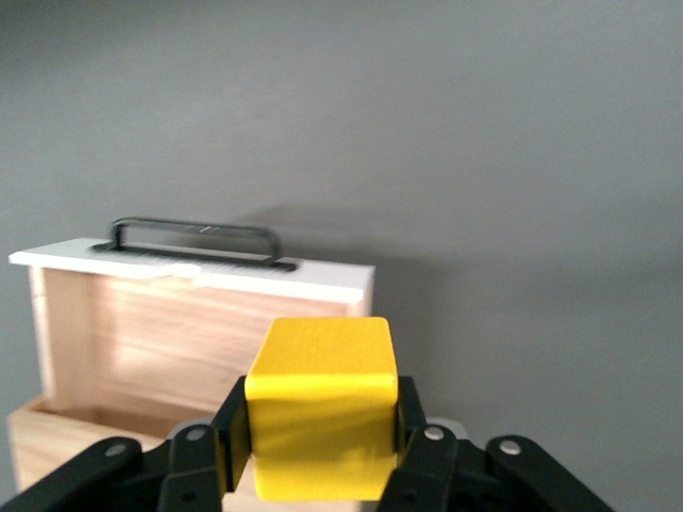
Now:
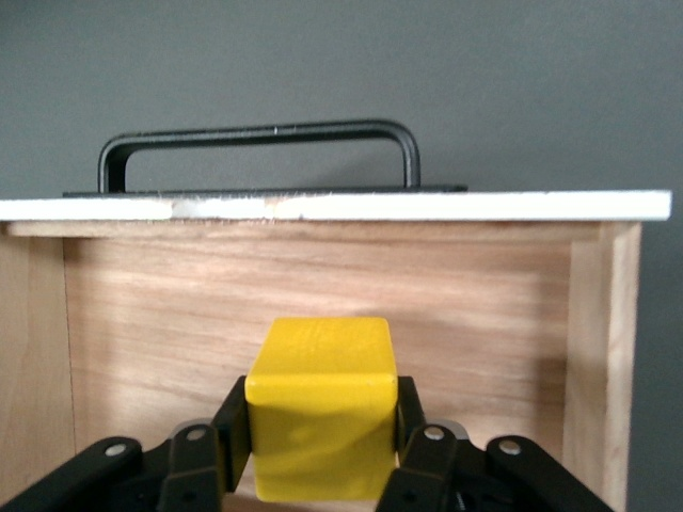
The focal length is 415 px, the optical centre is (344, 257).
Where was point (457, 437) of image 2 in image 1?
on the gripper
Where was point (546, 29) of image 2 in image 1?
[379, 144]
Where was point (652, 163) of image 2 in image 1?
[436, 232]
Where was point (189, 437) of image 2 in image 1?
on the gripper
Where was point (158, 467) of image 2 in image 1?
on the gripper
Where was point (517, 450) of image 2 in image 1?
on the gripper
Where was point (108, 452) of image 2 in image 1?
on the gripper
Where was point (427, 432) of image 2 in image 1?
on the gripper
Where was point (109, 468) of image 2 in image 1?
on the gripper
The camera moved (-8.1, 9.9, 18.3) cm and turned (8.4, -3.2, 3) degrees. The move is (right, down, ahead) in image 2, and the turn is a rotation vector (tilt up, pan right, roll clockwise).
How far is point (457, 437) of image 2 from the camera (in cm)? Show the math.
Match in image 1: it moves with the camera, so can't triangulate
Depth by eye ≈ 11.6 cm
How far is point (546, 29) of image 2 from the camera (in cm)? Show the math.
Match in image 1: (379, 144)
Lens distortion: small
With the camera's turn undone = (379, 144) rotated by (-8.4, 3.2, -3) degrees = (397, 205)
Disparity in y = 205 - 29 = 176 px
Pixels from centre = 205 - 257 = -52 px
Depth = (focal length · move down - pixels from centre · move ahead) / disparity = (415 · 9.9 - (-52) · 18.3) / 176 = (4108.5 - (-951.6)) / 176 = 5060.1 / 176 = 28.8 cm
